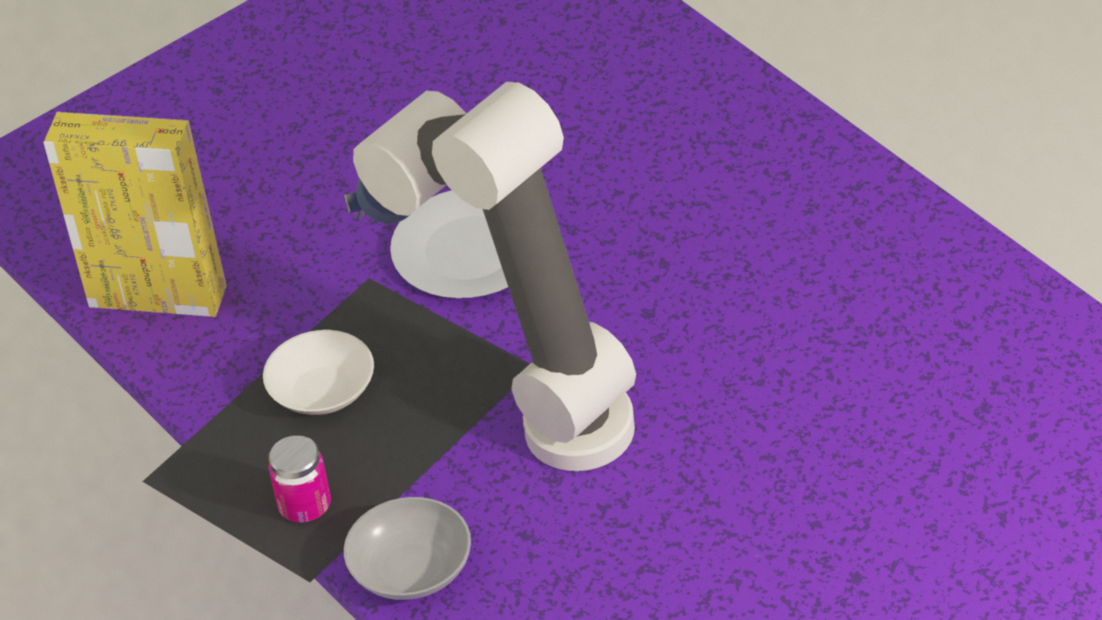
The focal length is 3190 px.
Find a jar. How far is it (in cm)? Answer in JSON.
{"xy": [298, 478], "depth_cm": 379.2}
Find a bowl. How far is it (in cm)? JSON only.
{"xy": [318, 371], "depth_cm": 401.7}
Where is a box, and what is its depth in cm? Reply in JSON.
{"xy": [136, 212], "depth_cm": 399.3}
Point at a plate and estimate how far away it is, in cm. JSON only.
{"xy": [448, 249], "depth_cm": 415.0}
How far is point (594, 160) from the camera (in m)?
4.250
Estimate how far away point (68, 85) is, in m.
5.800
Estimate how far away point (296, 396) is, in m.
3.990
